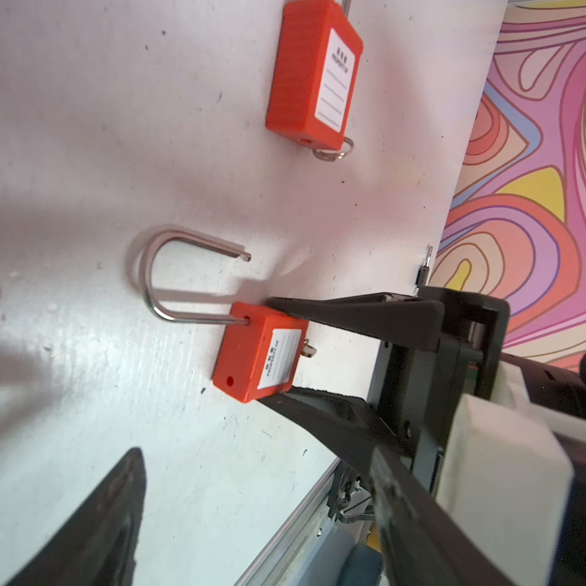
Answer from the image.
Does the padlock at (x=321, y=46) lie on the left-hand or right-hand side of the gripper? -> Right.
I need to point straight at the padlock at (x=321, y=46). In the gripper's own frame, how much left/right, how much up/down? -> Right: 1.0 inches; up: 4.0 inches.
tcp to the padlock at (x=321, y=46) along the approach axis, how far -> 3.5 inches.
